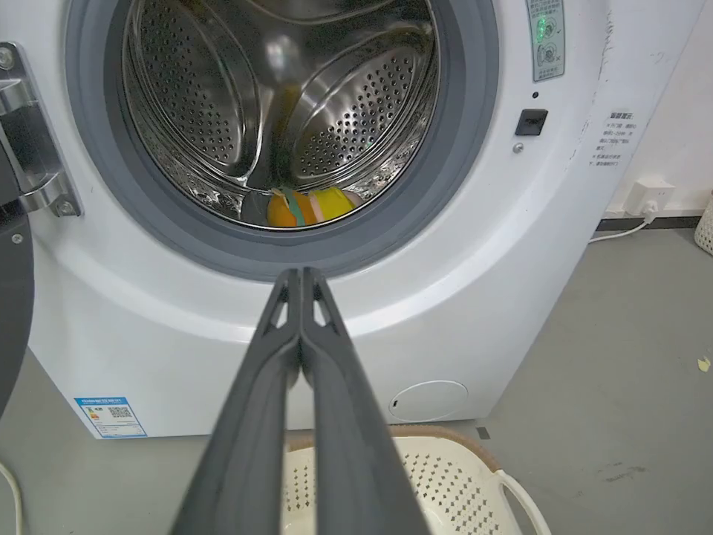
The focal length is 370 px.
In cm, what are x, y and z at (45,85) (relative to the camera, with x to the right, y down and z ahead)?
(-23.6, -13.9, 23.8)

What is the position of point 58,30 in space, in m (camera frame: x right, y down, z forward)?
(-0.210, -0.169, 0.220)

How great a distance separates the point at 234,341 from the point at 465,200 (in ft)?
0.968

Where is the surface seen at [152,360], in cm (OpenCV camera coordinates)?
(-24.6, 11.2, 40.9)

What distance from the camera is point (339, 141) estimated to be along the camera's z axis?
0.670 meters

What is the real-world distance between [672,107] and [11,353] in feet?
4.428

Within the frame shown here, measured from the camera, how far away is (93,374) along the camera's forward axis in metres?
0.409

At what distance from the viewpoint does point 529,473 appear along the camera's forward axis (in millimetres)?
585

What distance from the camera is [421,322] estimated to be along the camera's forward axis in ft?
1.439

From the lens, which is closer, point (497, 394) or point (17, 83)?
point (17, 83)

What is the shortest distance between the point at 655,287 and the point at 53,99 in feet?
3.980

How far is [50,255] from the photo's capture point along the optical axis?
0.995 feet

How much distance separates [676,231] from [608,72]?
3.841 feet

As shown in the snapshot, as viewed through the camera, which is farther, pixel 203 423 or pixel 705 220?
pixel 705 220

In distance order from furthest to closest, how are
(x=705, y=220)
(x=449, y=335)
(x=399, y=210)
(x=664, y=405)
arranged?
(x=705, y=220)
(x=664, y=405)
(x=449, y=335)
(x=399, y=210)

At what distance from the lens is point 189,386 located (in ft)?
1.479

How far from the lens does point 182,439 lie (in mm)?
545

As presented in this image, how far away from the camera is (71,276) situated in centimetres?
32.0

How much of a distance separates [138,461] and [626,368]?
0.890 meters

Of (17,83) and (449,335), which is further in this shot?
(449,335)

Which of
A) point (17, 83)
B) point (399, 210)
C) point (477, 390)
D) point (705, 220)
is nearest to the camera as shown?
point (17, 83)

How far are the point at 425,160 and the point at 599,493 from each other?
563mm

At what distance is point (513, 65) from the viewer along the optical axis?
29.9cm
